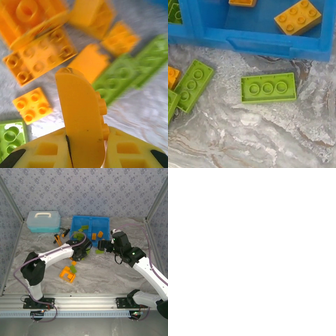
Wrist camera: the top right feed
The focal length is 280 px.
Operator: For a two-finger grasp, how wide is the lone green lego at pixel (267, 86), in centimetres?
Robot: The estimated width of the lone green lego at pixel (267, 86) is 3.3 cm.
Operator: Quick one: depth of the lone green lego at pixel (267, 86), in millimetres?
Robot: The camera is separated from the lone green lego at pixel (267, 86) by 337 mm.
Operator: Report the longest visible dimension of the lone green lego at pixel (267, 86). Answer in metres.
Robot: The estimated length of the lone green lego at pixel (267, 86) is 0.063 m.
